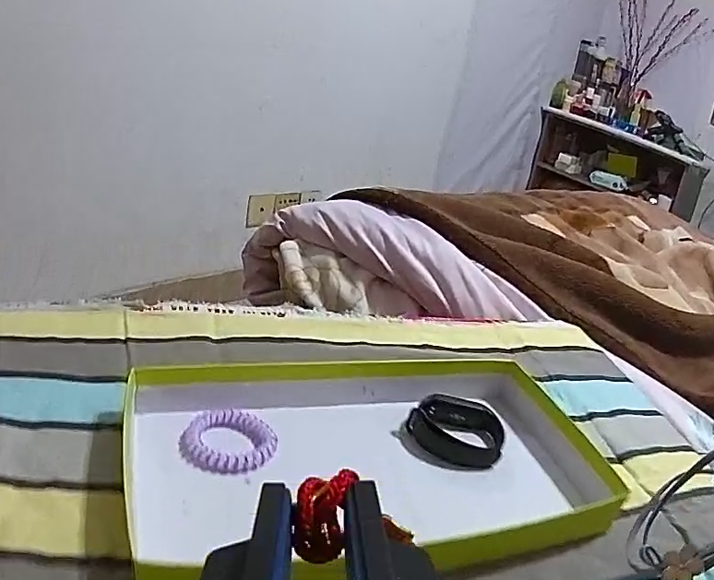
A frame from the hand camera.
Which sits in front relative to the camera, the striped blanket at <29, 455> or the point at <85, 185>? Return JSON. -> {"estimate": "striped blanket at <29, 455>"}
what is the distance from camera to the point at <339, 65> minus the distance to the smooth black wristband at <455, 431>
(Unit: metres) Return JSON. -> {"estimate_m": 1.170}
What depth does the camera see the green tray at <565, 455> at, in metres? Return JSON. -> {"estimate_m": 0.358}
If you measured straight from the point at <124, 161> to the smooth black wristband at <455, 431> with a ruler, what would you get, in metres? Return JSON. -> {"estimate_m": 1.122}
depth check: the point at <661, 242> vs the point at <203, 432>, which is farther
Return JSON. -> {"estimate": "point at <661, 242>"}
